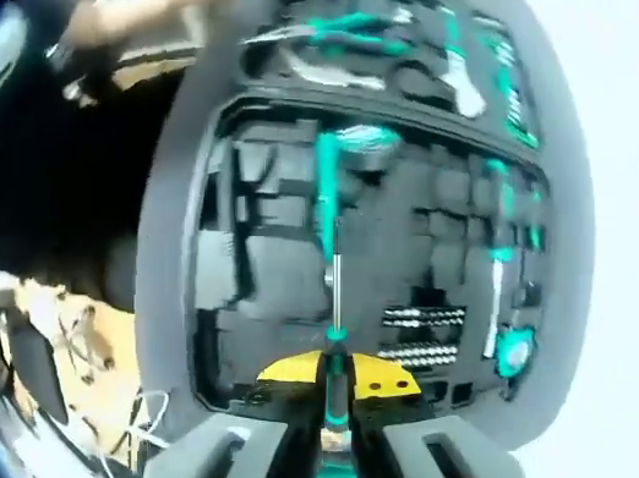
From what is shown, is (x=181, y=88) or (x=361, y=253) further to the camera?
(x=181, y=88)

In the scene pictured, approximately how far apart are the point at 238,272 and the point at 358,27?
0.261m

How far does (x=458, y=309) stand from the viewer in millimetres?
205

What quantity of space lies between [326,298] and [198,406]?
158mm

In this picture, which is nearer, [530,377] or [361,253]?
[361,253]

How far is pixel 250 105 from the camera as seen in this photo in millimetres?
202

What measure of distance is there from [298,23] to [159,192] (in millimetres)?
226

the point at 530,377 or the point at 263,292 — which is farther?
the point at 530,377

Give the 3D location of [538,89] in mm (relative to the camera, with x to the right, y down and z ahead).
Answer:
(353, -247, 254)

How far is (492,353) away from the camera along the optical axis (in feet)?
0.669

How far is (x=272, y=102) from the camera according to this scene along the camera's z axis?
0.651 feet

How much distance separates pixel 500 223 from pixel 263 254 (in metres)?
0.222

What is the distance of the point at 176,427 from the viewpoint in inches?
8.03

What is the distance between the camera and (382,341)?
0.653 ft

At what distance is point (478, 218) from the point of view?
221 mm

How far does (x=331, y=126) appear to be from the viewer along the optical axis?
22.0 cm

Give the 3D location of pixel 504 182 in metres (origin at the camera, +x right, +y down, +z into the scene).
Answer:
(0.190, -0.058, 0.212)

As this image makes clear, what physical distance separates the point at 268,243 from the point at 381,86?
0.175 m

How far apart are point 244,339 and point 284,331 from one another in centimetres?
3.8

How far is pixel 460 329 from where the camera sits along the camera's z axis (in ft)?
0.671

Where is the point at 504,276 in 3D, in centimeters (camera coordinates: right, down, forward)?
(18.7, 4.0, 21.2)
